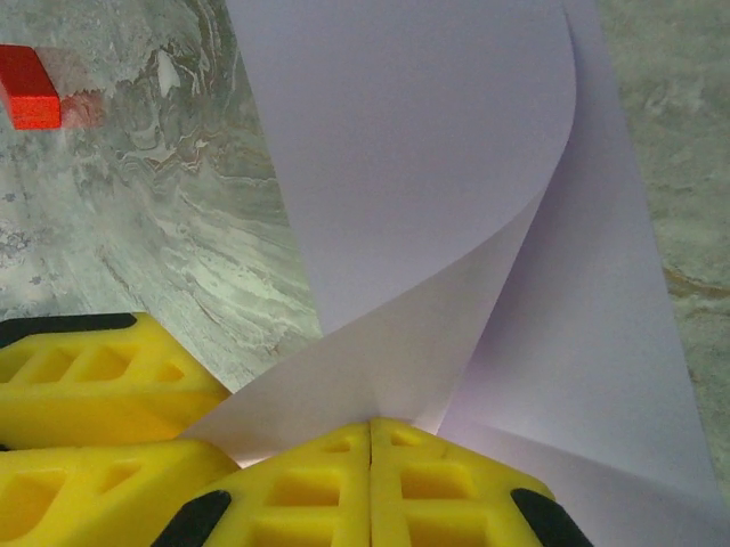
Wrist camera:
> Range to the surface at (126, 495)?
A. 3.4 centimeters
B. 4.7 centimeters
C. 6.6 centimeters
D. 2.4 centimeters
C
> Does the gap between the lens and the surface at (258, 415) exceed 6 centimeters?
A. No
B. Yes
B
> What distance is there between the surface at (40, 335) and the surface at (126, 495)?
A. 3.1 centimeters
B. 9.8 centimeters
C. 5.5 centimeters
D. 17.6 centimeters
C
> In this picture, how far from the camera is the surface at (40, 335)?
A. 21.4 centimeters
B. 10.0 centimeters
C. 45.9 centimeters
B
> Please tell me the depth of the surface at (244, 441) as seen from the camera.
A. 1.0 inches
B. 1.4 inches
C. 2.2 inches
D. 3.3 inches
D
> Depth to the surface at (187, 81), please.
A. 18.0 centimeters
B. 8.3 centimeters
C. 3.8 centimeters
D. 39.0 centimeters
A
